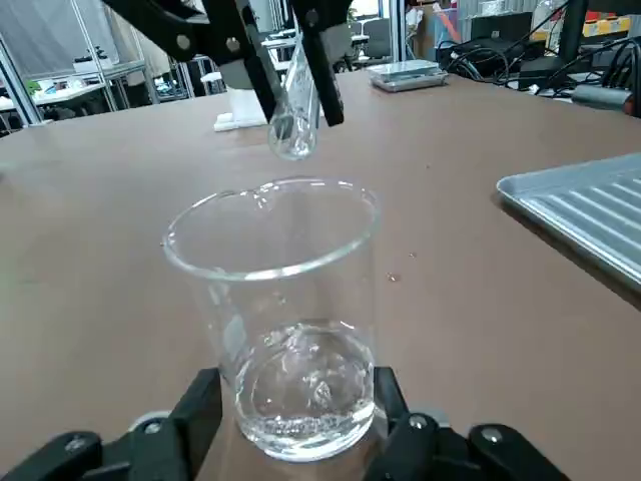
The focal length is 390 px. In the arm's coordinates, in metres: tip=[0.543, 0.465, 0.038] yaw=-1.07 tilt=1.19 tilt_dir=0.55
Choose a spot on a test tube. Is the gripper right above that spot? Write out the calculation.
Test tube: pixel (294, 120)
Spot straight below the gripper: (310, 424)
Offset right in the picture ≈ 0.004 m
Offset up in the picture ≈ 0.101 m
Picture right, in the arm's axes = (cos(yaw), sin(yaw)) = (cos(-1.07), sin(-1.07)) = (0.480, -0.877)
Picture up, in the arm's axes = (-sin(yaw), cos(yaw)) = (0.877, 0.480)
Move = offset right × picture right + offset up × picture up = 0.004 × (0.480, -0.877) + 0.101 × (0.877, 0.480) = (0.090, 0.045) m
Target = tip + move = (0.543, 0.465) + (0.090, 0.045) = (0.633, 0.510) m
Length of the move = √(0.090² + 0.045²) = 0.101 m
Lined up (within 0.02 m)? 0.101 ≥ 0.02, so no
